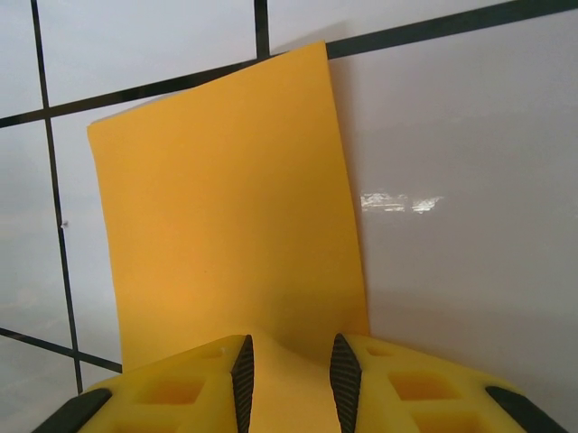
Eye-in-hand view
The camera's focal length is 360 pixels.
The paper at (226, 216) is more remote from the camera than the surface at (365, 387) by 4.0 cm.
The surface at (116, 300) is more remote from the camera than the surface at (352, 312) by 4.3 cm.
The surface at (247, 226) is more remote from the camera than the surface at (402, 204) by 2.0 cm.
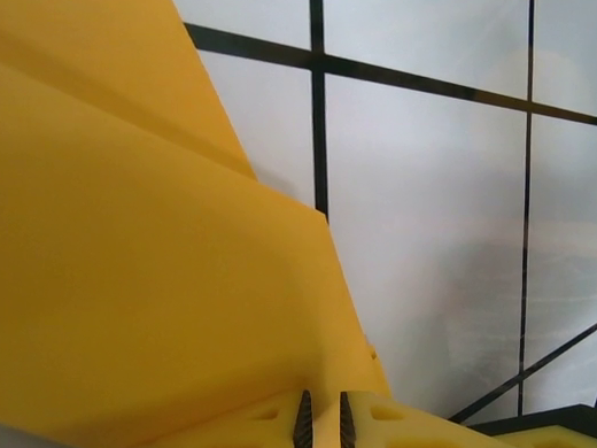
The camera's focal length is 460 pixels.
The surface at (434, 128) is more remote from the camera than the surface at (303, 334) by 2.9 cm.
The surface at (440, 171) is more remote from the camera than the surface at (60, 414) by 5.9 cm.
